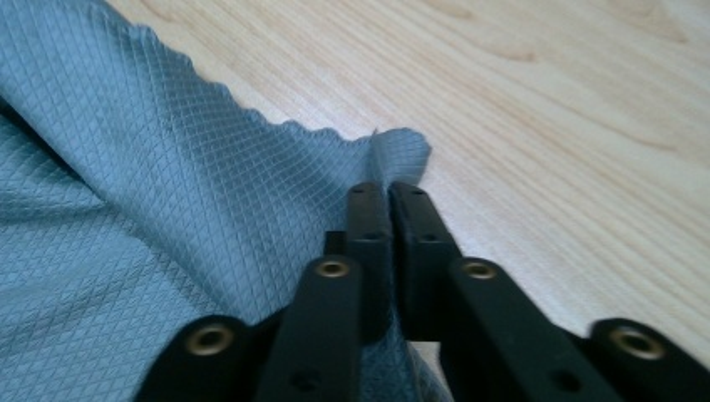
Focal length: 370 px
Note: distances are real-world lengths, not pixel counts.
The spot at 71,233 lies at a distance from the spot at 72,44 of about 2.0 inches.
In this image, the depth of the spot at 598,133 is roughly 5.6 inches.
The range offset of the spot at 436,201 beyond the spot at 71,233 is 1.1 inches.
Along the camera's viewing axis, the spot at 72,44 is 3.8 inches out.
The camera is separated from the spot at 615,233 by 4.9 inches.
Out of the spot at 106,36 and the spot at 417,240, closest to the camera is the spot at 417,240.
